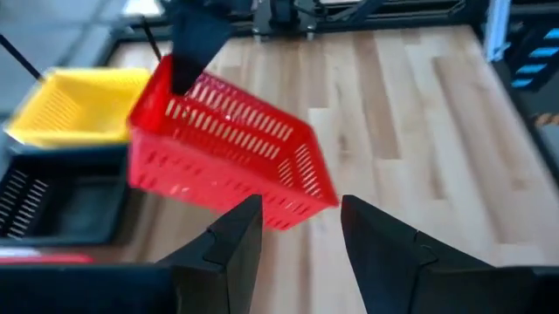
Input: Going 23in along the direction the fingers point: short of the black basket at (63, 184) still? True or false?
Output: False.
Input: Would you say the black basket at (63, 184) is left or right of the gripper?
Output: Relative to the end effector, the black basket at (63, 184) falls on the left.
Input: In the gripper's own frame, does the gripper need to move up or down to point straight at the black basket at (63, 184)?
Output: In the gripper's frame, the vertical direction toward the black basket at (63, 184) is down.
